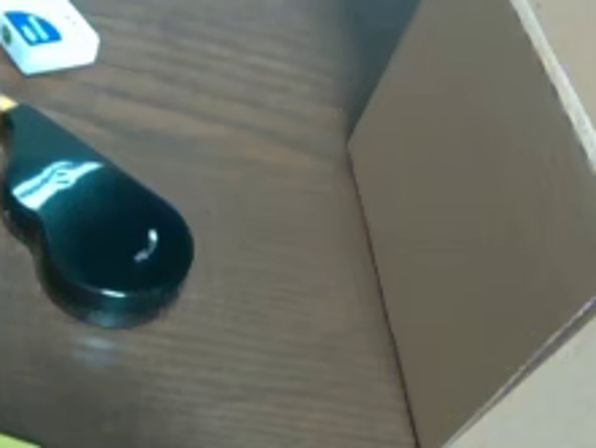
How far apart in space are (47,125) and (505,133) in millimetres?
140

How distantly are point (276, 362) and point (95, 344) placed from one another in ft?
0.183

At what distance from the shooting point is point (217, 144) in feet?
1.057

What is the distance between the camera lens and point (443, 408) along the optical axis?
0.257m

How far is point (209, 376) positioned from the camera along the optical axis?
256mm

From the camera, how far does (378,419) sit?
26.8 cm

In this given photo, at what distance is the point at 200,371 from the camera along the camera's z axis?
0.256 m

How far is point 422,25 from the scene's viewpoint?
0.296m

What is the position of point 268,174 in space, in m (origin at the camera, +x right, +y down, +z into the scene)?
(-0.012, -0.018, 0.322)

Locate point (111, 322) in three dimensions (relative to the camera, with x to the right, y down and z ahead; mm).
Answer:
(-55, 29, 251)

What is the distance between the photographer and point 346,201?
32.6 centimetres

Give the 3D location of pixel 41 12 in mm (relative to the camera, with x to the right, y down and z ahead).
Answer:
(-94, -78, 312)

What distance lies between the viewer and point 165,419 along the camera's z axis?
0.791 ft

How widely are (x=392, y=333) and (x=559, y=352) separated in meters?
0.078

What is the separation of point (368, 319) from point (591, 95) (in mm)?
127

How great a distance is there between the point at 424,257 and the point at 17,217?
0.123m

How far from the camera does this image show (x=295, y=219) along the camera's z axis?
31.1cm

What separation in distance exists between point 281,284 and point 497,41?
0.098 metres
